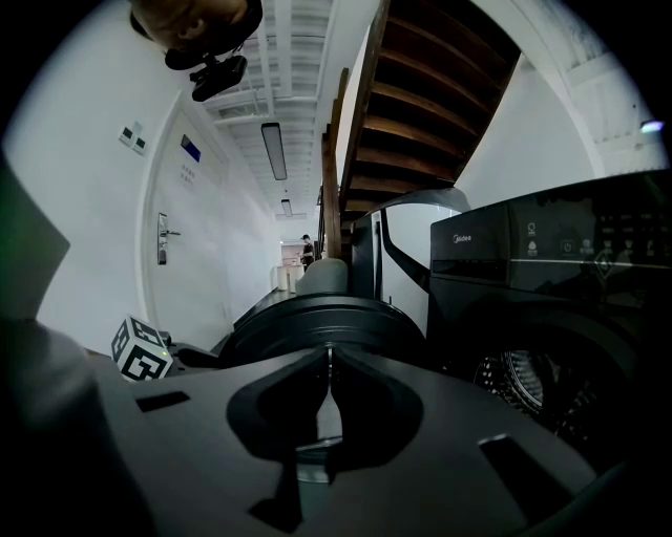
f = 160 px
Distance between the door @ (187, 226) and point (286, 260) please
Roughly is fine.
4.3 m

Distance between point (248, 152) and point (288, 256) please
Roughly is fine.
3.6 m

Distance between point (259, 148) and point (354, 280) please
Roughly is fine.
2.4 m

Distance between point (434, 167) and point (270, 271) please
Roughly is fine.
3.9 m

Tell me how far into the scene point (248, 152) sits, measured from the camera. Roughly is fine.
1.9 m

